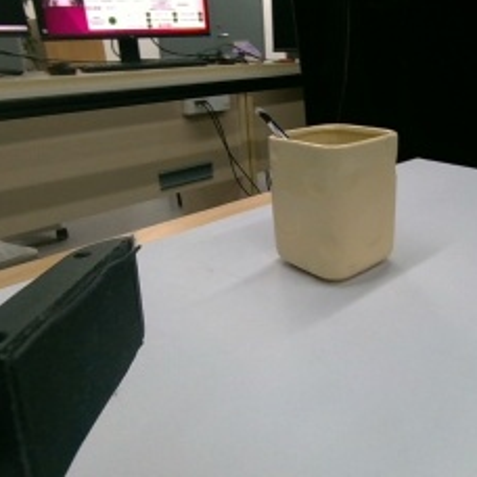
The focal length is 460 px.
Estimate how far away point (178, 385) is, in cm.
25.3
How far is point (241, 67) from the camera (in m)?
1.481
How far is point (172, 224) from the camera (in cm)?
54.1
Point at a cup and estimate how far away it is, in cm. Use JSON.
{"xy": [333, 197], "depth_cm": 32.6}
